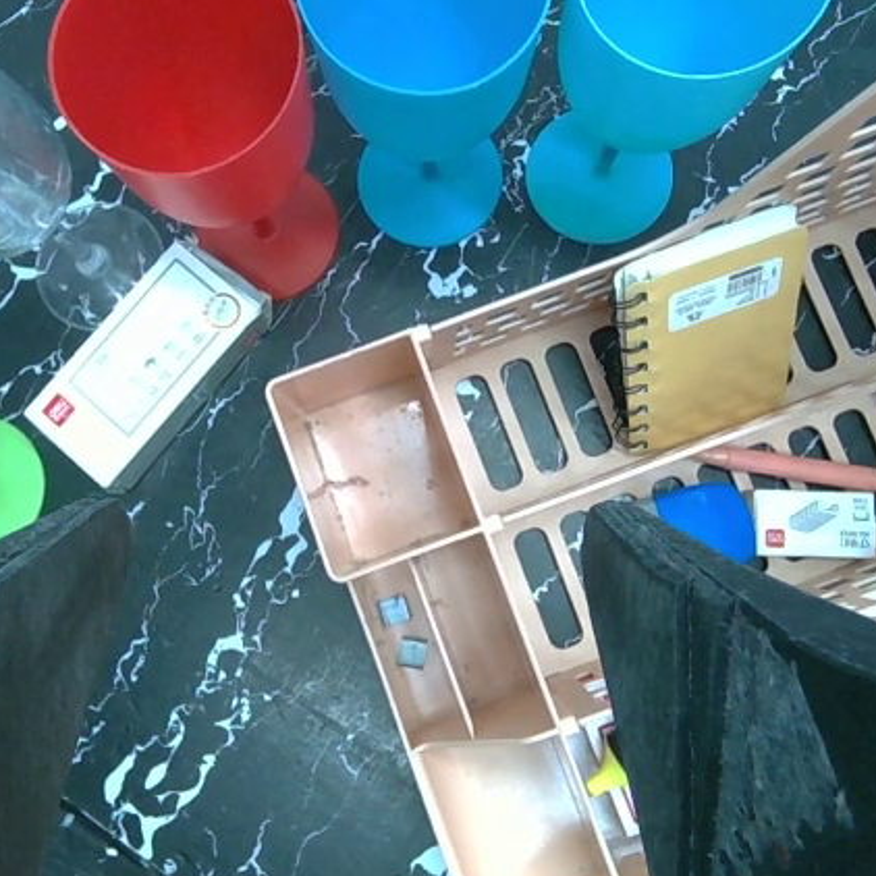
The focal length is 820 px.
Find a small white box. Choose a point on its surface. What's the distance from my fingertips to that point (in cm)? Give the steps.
Where the fingertips would meet: at (347, 515), depth ~ 14.9 cm
Small white box: at (148, 368), depth ~ 38.2 cm
Forward = object depth - fingertip depth = 38.2 - 14.9 = 23.3 cm
Right of the fingertips ~ -10.6 cm
Down from the fingertips ~ -4.2 cm
Distance = sqrt(forward**2 + right**2 + down**2) = sqrt(23.3**2 + (-10.6)**2 + (-4.2)**2) = 25.9 cm
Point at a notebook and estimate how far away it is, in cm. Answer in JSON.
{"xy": [706, 306], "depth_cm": 33.8}
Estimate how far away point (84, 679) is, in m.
0.13
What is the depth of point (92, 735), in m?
0.40
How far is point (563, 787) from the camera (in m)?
0.36
